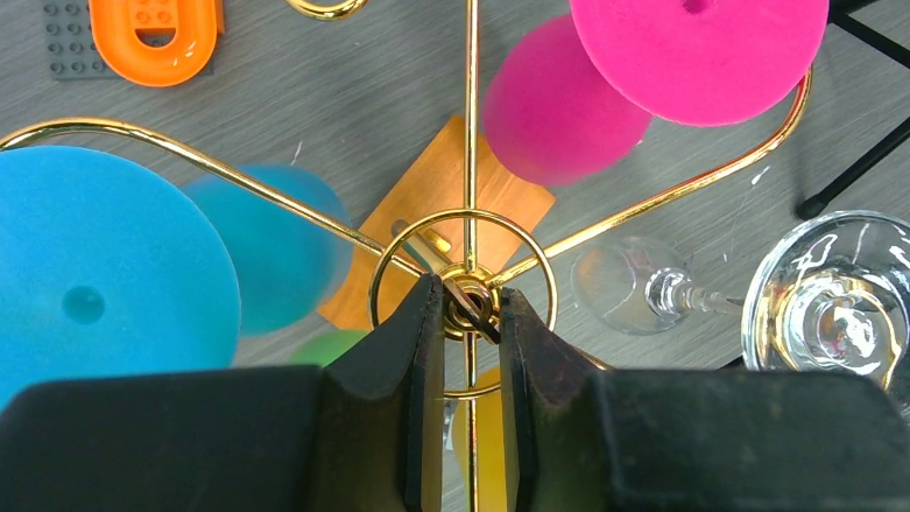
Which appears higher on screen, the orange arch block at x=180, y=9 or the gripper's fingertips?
the orange arch block at x=180, y=9
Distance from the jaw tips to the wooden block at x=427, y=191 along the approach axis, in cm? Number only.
23.5
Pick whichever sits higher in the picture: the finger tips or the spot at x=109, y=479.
the finger tips
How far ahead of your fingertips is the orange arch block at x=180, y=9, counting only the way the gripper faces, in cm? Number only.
32.5
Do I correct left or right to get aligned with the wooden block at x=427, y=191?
left
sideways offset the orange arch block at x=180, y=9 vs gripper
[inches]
left 9.8
